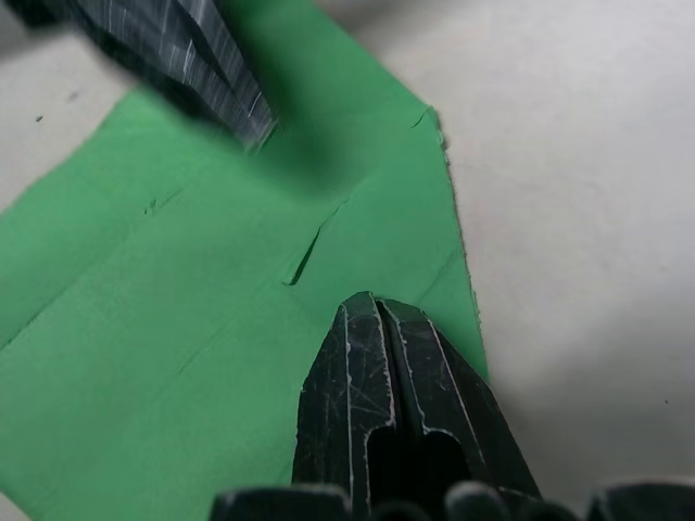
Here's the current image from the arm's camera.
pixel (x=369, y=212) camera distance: 11.2 cm.
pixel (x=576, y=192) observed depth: 11.0 cm.
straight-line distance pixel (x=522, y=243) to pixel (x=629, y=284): 2.6 cm.
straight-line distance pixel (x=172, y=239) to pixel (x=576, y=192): 10.9 cm.
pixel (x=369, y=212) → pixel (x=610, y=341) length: 6.4 cm.
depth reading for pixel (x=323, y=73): 12.7 cm.
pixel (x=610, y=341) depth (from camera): 9.5 cm.
